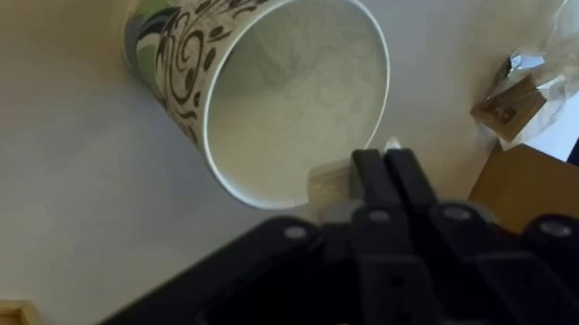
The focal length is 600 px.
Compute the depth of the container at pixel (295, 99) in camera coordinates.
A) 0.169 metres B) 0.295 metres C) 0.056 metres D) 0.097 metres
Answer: B)
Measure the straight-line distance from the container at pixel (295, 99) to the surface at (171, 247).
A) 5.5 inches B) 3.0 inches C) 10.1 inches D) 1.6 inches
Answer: A)
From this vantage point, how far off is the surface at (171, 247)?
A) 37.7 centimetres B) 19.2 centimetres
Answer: A)
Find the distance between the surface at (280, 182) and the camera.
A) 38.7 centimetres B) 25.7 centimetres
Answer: B)
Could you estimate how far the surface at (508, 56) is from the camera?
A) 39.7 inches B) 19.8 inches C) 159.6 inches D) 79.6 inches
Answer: B)
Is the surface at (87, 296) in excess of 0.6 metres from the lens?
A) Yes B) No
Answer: B)
